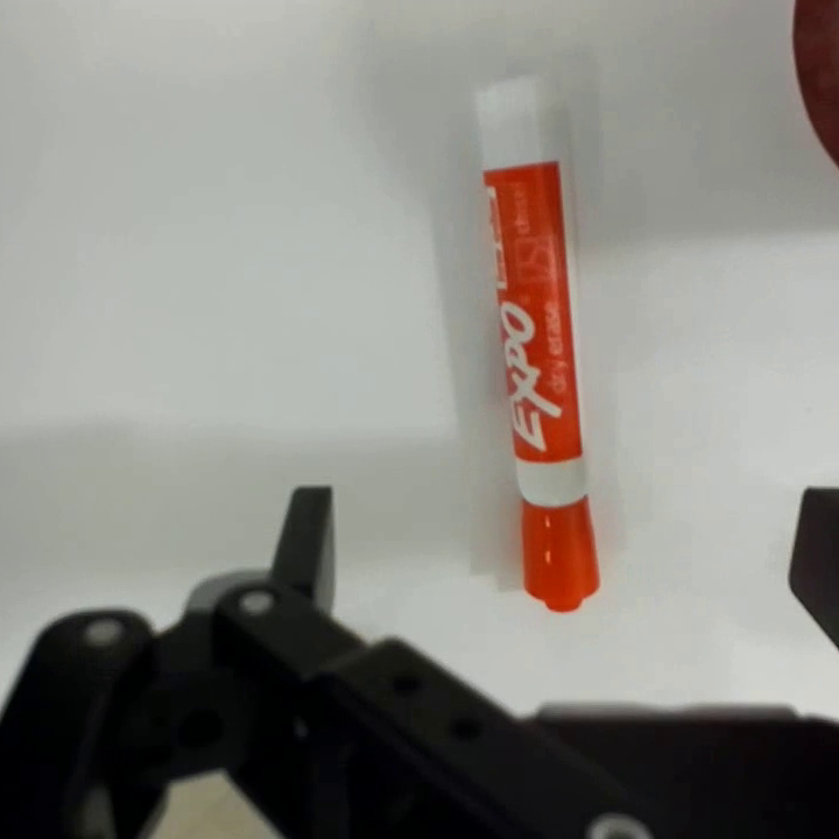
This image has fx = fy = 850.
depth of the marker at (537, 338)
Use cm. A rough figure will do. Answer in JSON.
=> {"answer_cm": 19}
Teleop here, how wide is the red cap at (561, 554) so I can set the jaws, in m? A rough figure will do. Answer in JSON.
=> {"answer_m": 0.02}
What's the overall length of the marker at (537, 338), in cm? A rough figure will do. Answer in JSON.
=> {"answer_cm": 13}
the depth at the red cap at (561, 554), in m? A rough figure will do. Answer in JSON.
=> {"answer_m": 0.21}
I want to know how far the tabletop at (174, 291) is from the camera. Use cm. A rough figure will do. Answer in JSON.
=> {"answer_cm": 20}
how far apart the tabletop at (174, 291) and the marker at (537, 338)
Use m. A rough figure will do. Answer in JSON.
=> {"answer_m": 0.08}
